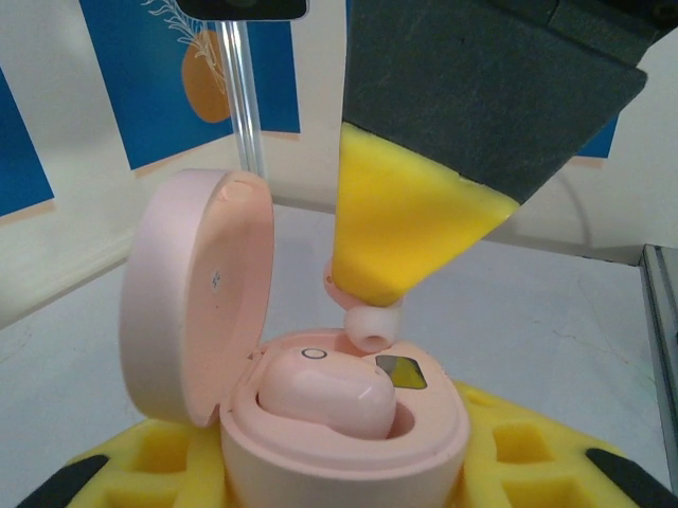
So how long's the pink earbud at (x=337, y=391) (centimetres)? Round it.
About 2 centimeters, I think.
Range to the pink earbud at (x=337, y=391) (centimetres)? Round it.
Estimated at 6 centimeters.
